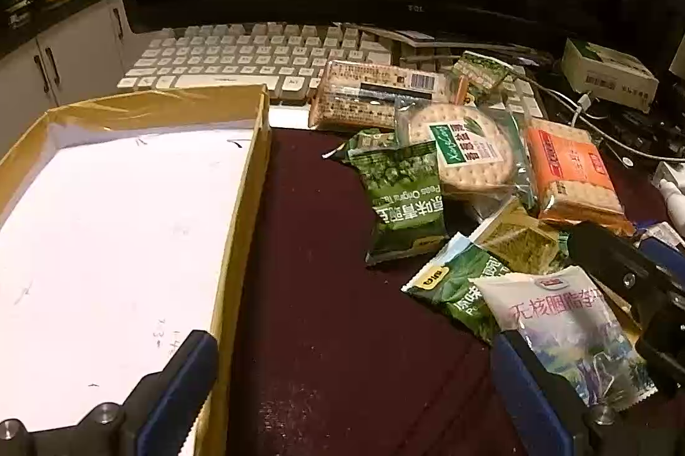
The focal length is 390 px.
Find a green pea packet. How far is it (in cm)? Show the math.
Pixel: (400, 178)
Opposite edges: (390, 146), (410, 256)
Size in pixels = √((410 - 390)² + (256 - 146)²) = 112 px
Actual size ≈ 6.2 cm
Distance = focal length × actual size / size in pixels = 390 × 6.2 / 112 = 21.6 cm
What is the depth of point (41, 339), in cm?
15.5
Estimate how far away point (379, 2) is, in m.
0.34
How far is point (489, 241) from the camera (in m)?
0.21
